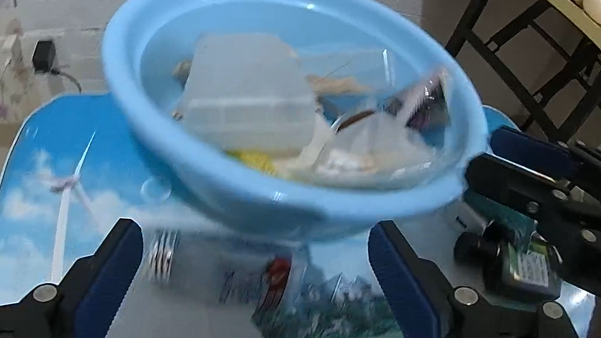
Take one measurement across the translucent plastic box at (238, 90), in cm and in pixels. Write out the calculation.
True span ≈ 5.9 cm
Endpoints: (184, 88), (314, 95)
Apparent span = √((314 − 184)² + (95 − 88)²) = 130 px
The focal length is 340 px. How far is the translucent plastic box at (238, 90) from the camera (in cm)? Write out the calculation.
Depth = focal length × true span / apparent span = 340 × 5.9 / 130 = 15.4 cm
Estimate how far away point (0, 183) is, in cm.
19.8
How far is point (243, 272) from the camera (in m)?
0.160
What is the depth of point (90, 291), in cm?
7.2
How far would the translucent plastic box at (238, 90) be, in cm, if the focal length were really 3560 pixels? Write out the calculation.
Depth = focal length × true span / apparent span = 3560 × 5.9 / 130 = 161.6 cm
